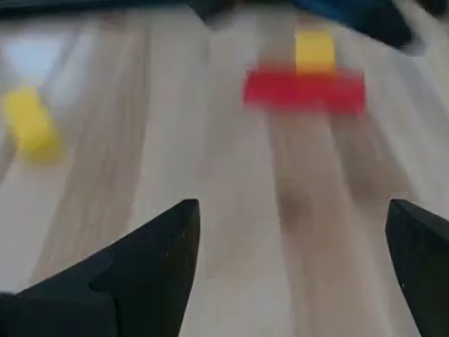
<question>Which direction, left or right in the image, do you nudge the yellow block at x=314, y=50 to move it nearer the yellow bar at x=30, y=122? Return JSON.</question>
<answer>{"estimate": "left"}</answer>
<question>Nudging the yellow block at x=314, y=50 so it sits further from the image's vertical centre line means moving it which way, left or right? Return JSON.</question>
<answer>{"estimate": "right"}</answer>
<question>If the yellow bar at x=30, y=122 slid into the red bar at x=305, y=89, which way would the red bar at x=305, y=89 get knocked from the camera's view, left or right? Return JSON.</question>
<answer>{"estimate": "right"}</answer>
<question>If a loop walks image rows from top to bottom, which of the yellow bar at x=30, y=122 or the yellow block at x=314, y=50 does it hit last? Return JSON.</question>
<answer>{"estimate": "the yellow bar"}</answer>
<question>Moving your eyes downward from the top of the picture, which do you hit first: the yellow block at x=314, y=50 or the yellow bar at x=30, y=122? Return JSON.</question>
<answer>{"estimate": "the yellow block"}</answer>
